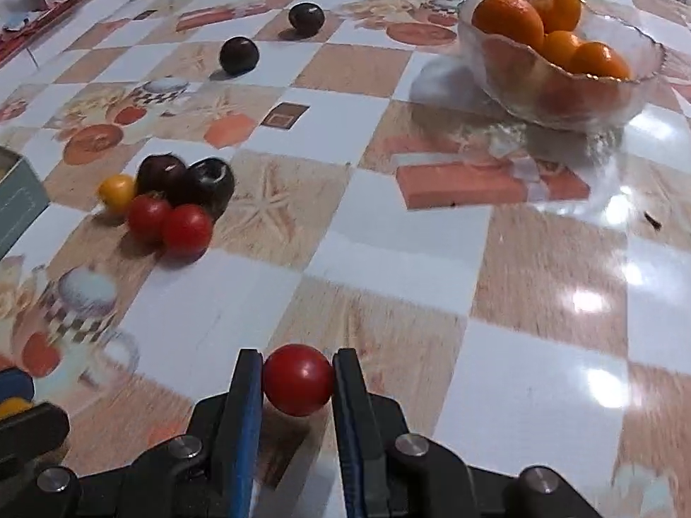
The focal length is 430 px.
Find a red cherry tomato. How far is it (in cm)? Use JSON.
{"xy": [299, 379], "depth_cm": 11.2}
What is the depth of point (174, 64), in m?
0.314
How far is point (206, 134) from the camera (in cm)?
24.3
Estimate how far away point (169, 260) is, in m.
0.190
